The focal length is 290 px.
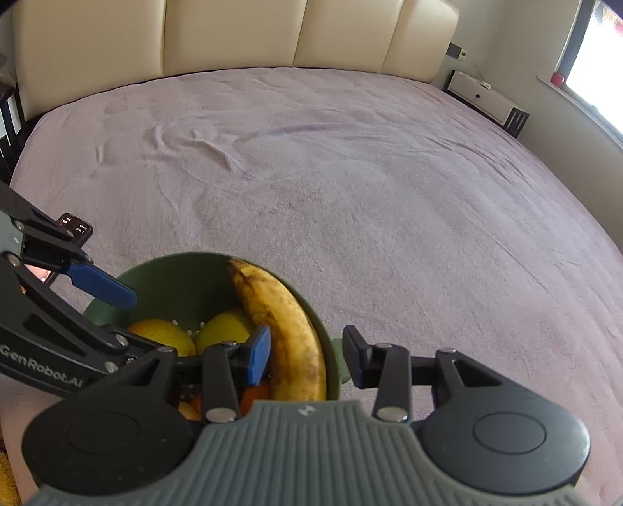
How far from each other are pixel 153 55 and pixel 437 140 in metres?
0.85

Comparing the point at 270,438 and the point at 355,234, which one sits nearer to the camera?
the point at 270,438

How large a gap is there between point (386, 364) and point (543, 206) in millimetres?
882

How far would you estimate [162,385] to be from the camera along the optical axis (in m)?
0.07

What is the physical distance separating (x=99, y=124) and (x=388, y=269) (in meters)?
0.64

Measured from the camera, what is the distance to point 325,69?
948 millimetres

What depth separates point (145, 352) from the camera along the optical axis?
12.8 centimetres

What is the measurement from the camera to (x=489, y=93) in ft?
4.18

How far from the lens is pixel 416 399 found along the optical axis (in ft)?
0.75

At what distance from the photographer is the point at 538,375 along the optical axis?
11.24 inches

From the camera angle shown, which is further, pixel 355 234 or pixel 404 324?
pixel 355 234

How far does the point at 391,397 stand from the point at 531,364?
0.38 m

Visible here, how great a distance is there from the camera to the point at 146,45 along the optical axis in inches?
21.89

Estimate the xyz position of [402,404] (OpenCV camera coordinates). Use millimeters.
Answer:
(22, 34, 62)

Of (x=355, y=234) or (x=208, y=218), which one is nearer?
(x=208, y=218)

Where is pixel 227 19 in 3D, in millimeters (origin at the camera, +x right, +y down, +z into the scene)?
(-244, -731, 623)

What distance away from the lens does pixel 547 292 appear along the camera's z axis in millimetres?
399

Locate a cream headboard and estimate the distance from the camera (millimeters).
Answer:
(233, 35), 678 millimeters
